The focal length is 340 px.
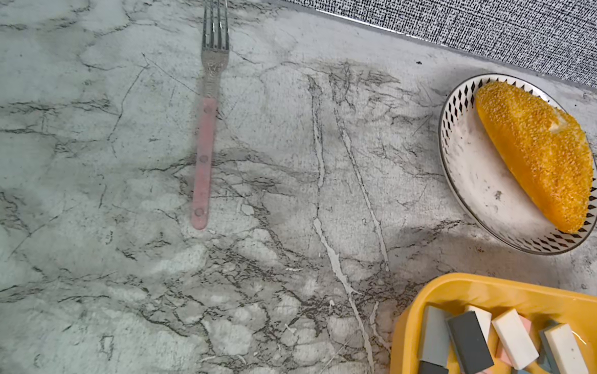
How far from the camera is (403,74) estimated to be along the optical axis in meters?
0.389

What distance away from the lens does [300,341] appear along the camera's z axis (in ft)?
0.895

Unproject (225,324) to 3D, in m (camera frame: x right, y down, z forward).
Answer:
(-0.052, 0.098, 0.275)

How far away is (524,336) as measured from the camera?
0.864 feet

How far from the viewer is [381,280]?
0.296m

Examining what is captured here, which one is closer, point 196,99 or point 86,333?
point 86,333

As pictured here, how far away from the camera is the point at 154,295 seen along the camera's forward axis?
0.280 m

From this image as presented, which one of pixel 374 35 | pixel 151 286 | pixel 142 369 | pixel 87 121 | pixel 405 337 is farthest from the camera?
pixel 374 35

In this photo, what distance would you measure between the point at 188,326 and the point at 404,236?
192 millimetres

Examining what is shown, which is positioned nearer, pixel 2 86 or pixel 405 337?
pixel 405 337

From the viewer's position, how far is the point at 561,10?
0.379 m

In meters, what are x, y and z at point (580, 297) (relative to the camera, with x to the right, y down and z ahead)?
(0.238, 0.088, 0.242)

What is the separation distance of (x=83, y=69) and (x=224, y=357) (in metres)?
0.255

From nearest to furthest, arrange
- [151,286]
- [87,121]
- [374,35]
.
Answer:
[151,286], [87,121], [374,35]

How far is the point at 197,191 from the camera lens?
1.010ft

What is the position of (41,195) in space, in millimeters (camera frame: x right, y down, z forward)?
(-181, 8, 302)

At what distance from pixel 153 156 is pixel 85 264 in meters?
0.091

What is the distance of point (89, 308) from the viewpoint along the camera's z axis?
0.274 metres

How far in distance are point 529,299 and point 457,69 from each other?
27.1 cm

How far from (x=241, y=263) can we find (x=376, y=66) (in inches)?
9.79

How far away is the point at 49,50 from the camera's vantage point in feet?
1.145

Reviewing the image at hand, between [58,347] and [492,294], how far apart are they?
316 millimetres

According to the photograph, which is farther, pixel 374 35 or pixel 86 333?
pixel 374 35
